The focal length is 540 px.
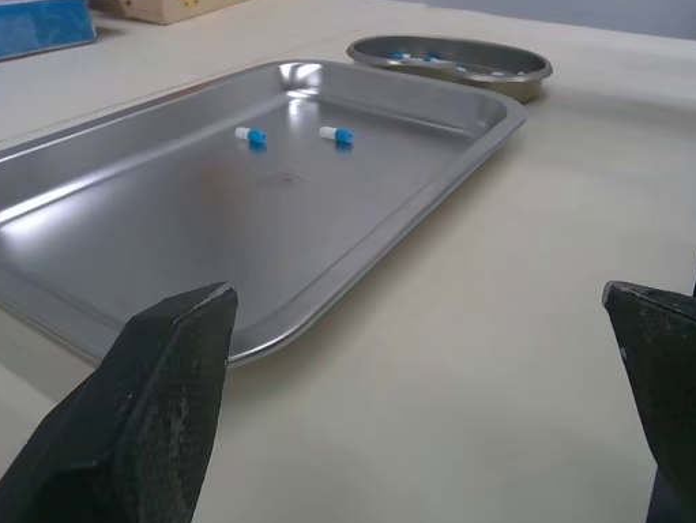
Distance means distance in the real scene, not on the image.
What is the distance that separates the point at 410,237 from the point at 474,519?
13.4 centimetres

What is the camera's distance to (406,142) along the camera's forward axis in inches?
13.51

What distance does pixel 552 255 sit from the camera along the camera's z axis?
23.6 centimetres

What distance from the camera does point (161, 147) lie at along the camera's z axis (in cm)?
33.3

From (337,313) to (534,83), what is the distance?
11.66 inches

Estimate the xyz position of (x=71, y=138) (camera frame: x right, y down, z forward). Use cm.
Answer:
(-14.9, -6.7, 29.7)

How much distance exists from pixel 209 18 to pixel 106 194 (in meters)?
0.475

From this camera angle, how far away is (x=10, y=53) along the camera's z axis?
1.687ft

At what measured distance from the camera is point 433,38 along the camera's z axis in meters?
0.506

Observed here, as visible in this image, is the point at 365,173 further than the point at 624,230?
Yes

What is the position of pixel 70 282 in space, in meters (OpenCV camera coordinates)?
(-0.109, 0.008, 0.216)

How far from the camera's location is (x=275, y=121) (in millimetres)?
373

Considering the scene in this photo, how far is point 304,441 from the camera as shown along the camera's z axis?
0.515 ft

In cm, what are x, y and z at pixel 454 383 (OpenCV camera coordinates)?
(3.5, 4.0, 17.5)

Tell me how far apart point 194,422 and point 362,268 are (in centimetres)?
12.0

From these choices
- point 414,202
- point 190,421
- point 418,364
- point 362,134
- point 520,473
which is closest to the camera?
point 190,421

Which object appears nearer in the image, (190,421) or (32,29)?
(190,421)

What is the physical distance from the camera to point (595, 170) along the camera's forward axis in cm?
30.8

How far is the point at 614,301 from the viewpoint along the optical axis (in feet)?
0.319

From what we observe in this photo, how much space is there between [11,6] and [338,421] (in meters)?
0.543

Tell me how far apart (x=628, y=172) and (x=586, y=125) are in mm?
73

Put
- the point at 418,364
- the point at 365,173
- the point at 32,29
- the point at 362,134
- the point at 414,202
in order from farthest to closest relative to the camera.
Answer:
1. the point at 32,29
2. the point at 362,134
3. the point at 365,173
4. the point at 414,202
5. the point at 418,364

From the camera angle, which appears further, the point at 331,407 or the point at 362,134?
the point at 362,134
